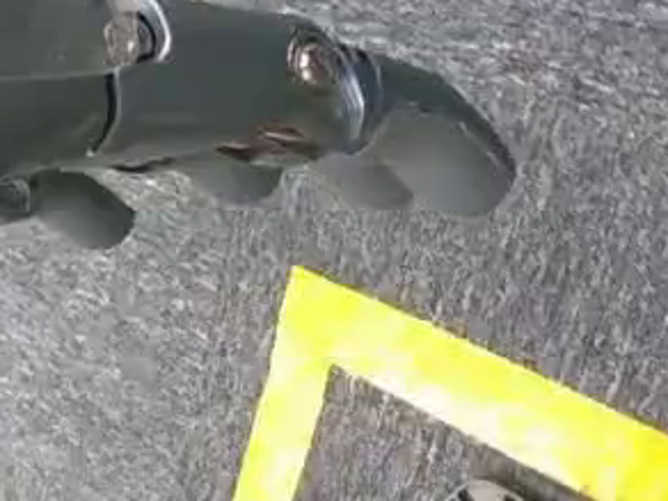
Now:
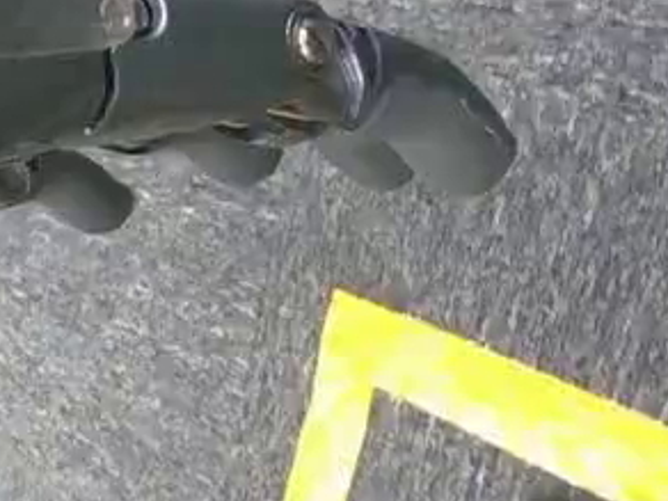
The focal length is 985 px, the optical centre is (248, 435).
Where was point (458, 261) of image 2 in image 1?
[415, 242]
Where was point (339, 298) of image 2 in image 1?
[298, 274]
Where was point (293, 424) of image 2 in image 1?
[252, 398]
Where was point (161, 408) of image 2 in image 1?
[121, 378]
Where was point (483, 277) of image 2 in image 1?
[439, 259]
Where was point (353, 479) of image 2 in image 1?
[309, 453]
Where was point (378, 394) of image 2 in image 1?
[335, 371]
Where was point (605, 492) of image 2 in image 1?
[549, 472]
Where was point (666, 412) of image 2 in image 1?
[609, 396]
